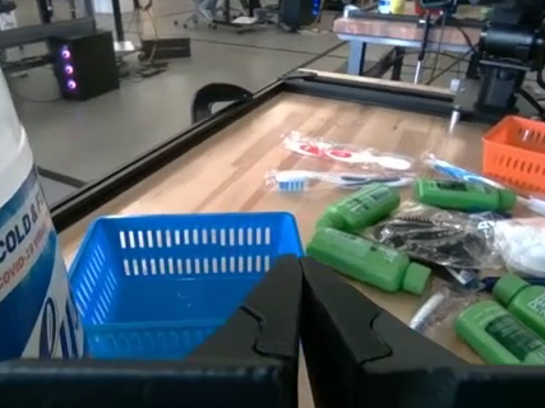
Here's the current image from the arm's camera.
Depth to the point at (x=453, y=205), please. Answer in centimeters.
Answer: The camera is 44.5 cm from the point at (x=453, y=205).
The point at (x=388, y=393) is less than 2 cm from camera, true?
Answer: No.
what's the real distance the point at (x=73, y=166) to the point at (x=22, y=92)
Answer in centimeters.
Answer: Estimated: 171.0 cm.
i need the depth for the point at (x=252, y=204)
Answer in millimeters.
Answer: 448 mm from the camera.
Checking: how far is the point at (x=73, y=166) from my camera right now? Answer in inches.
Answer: 94.5 in from the camera.
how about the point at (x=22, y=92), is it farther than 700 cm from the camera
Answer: No.
